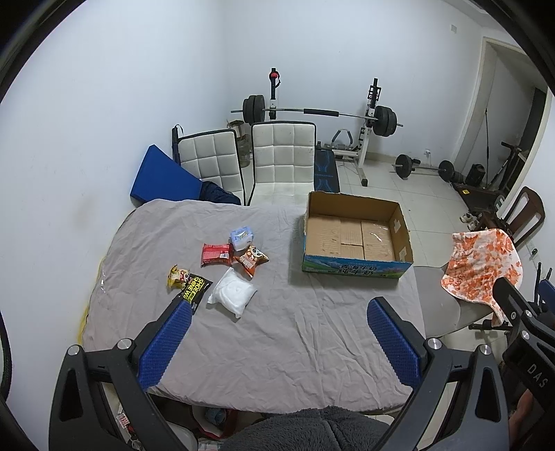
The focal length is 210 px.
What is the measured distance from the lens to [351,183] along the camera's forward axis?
211.1 centimetres

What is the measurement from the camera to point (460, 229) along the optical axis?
1681 mm

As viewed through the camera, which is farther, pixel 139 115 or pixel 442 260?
pixel 442 260

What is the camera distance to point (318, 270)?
624 mm

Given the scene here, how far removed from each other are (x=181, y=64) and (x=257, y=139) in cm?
75.6

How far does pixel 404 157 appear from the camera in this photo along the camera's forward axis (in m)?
2.062

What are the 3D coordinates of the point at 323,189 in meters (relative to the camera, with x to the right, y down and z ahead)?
(0.395, -0.392, 1.799)

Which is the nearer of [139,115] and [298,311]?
[298,311]

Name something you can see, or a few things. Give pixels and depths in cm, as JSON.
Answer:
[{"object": "orange snack bag", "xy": [251, 259], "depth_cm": 65.2}, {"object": "white pouch", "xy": [231, 291], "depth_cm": 57.3}, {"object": "grey-sheeted table", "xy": [277, 329], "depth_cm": 52.7}, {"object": "red packet", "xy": [217, 253], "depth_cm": 67.2}, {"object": "barbell rack", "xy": [370, 110], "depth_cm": 169.2}, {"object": "blue cushion", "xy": [160, 177], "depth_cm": 93.7}]

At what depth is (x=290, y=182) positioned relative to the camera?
1.407 m

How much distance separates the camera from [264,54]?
4.928 feet

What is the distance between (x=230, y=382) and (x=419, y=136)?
2930mm

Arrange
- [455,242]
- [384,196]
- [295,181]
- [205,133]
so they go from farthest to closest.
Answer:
[384,196] → [295,181] → [205,133] → [455,242]

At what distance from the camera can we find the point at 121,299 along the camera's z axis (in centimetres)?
55.2

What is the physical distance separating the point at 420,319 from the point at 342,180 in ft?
6.033

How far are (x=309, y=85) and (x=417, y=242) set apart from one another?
183.2cm

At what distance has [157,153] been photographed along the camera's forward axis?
35.94 inches

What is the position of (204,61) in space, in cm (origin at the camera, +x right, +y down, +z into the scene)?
(-57.6, -134.1, 115.5)
